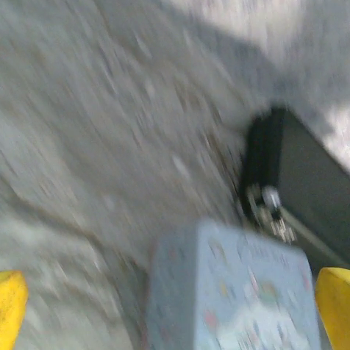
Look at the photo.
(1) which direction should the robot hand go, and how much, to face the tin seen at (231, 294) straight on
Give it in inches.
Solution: right by 2.1 in, then down by 4.9 in
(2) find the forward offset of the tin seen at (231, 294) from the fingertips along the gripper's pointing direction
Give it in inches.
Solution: 4.3 in
